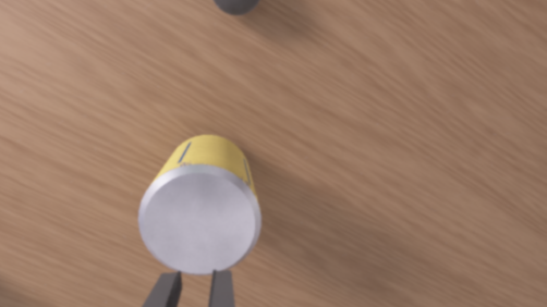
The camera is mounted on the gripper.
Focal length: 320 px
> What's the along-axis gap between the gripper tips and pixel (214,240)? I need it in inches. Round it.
Pixel (214,240): 2 in.
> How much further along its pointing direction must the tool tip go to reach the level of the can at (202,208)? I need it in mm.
Roughly 50 mm.
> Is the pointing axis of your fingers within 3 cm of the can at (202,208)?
yep
